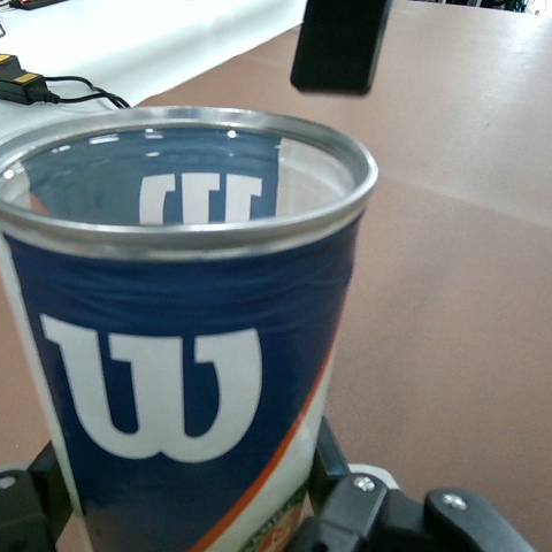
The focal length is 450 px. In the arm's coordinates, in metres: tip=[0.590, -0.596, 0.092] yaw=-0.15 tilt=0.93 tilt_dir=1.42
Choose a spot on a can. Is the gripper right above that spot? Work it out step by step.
Can: pixel (177, 345)
Where the gripper would land: (208, 534)
Offset right in the image ≈ 0.003 m
Offset up in the image ≈ -0.026 m, after correcting for the viewing angle (in raw pixels, the point is above the landing spot)
Image right, in the arm's axes = (cos(yaw), sin(yaw)) = (cos(-0.15), sin(-0.15)) = (0.989, -0.149)
Image up, in the arm's axes = (-sin(yaw), cos(yaw)) = (0.149, 0.989)
Move = offset right · image right + offset up · image up = 0.003 · (0.989, -0.149) + (-0.026) · (0.149, 0.989) = (-0.001, -0.026) m
Goal = tip + move = (0.590, -0.596) + (-0.001, -0.026) = (0.589, -0.622) m
Length of the move = √((-0.001)² + (-0.026)²) = 0.026 m
Lined up (within 0.02 m)? 0.026 ≥ 0.02, so no
